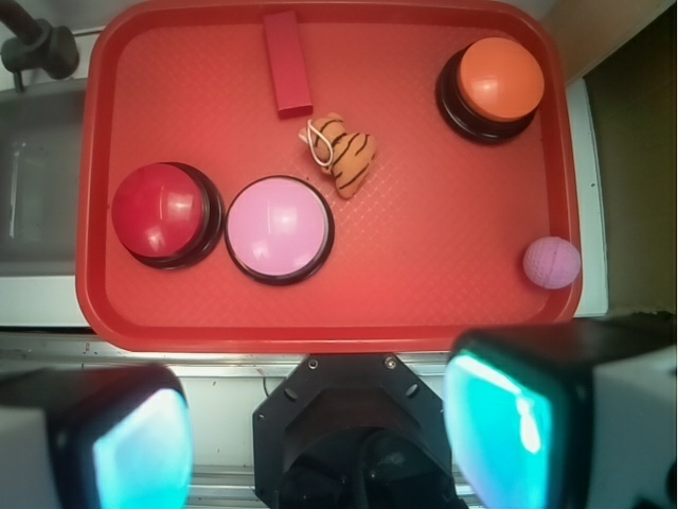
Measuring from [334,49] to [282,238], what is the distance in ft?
0.590

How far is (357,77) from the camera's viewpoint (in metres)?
0.299

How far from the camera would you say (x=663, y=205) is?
24.0 cm

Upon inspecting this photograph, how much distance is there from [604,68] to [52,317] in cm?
53.4

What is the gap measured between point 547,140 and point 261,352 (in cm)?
30.2

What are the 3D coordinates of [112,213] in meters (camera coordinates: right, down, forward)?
(-0.160, -0.035, 0.260)

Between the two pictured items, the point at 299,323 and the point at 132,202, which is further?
the point at 299,323

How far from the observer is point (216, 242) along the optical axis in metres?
0.284

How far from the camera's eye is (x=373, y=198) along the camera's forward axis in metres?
0.293

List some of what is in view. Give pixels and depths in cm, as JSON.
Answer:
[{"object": "orange button", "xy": [500, 80], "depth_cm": 26.3}]

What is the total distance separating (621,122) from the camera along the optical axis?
27.4 cm

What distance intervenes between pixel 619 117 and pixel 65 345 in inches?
20.28

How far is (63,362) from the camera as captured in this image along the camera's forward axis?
28.5 cm

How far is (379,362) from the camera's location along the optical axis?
0.269 m

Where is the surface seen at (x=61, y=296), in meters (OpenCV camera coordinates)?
(-0.223, 0.032, 0.286)

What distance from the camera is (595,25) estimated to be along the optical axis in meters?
0.242

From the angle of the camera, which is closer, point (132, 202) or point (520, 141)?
point (132, 202)
